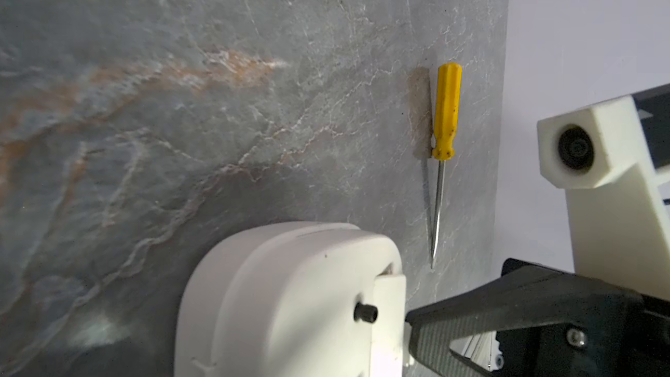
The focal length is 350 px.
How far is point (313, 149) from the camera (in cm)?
15.7
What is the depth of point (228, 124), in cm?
11.8
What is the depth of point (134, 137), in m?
0.094
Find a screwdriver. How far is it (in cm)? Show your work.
Pixel: (448, 88)
Edges: (431, 267), (451, 62)
Apparent span = sqrt((451 - 431)^2 + (267 - 62)^2) = 206 px
Real span ≈ 15.9 cm
Depth = focal length * real span / apparent span = 350 * 15.9 / 206 = 27.0 cm
